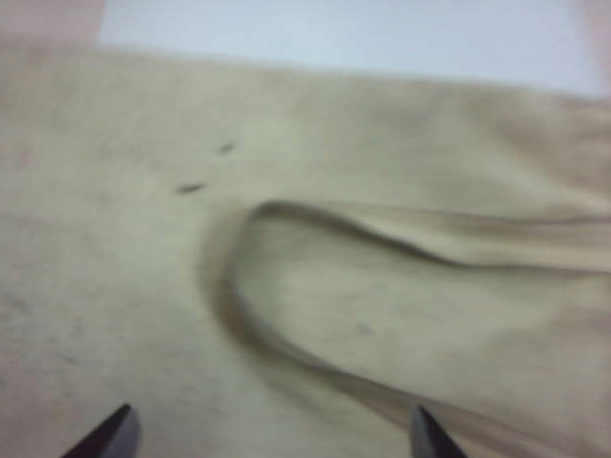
**Question:** What is the true 3D distance from the spot at pixel <65, 314> to the spot at pixel <131, 148>? Tell me briefly.
**Answer:** Roughly 8.2 cm.

**Question:** From the camera, how far is the spot at pixel <586, 373>? Tell me briefly.
**Answer:** That's 22.2 cm.

**Question:** i need the depth for the spot at pixel <219, 356>
Tell me briefly.
**Answer:** The depth is 20.1 cm.

**Question:** Which has the larger depth value, the spot at pixel <393, 407> or the spot at pixel <232, 67>? Tell me briefly.
**Answer:** The more distant is the spot at pixel <232, 67>.

**Question:** please estimate depth for the spot at pixel <403, 454>
Tell me briefly.
**Answer:** Roughly 20.3 cm from the viewpoint.

